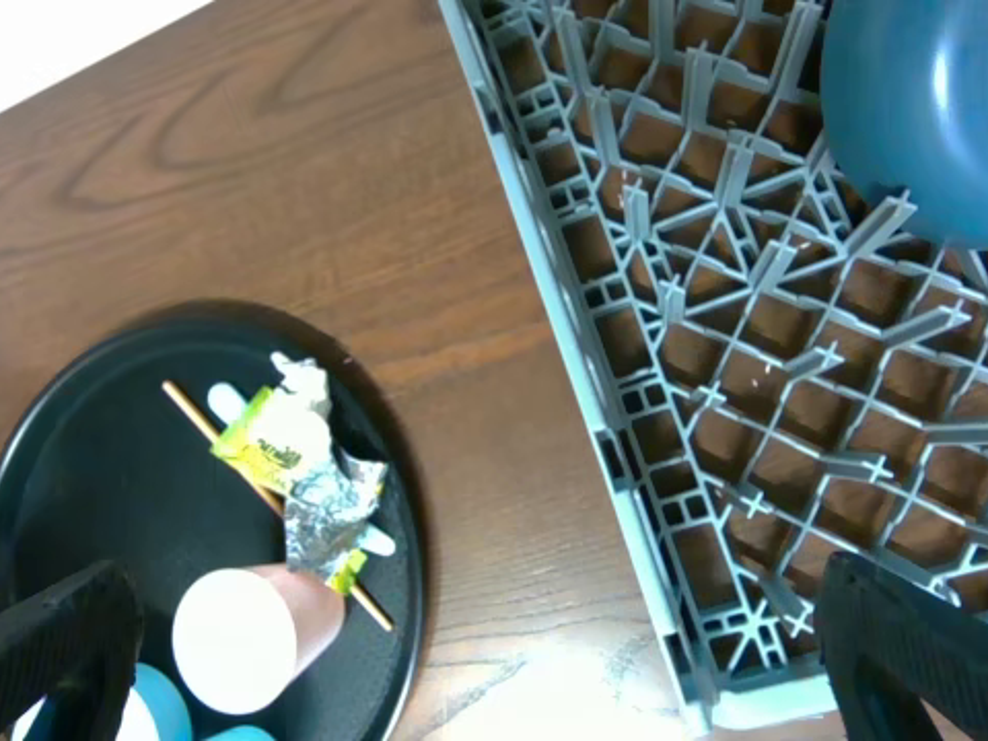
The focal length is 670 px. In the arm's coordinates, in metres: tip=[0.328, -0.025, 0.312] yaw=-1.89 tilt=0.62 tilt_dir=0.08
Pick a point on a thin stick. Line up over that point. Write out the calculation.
Thin stick: pixel (184, 402)
Going straight down, the gripper lands at: (610, 507)
Offset right in the picture ~ -0.308 m
Offset up in the picture ~ 0.060 m
Picture right, in the arm's axes = (cos(yaw), sin(yaw)) = (cos(-1.89), sin(-1.89)) = (-0.314, -0.949)
Picture up, in the arm's axes = (-sin(yaw), cos(yaw)) = (0.949, -0.314)
Move = offset right * picture right + offset up * picture up = -0.308 * (-0.314, -0.949) + 0.060 * (0.949, -0.314) = (0.154, 0.273) m
New position = tip + move = (0.328, -0.025) + (0.154, 0.273) = (0.482, 0.248) m
Distance to move = sqrt(0.154**2 + 0.273**2) = 0.313 m
Already lined up (within 0.02 m)? 0.313 >= 0.02, so no
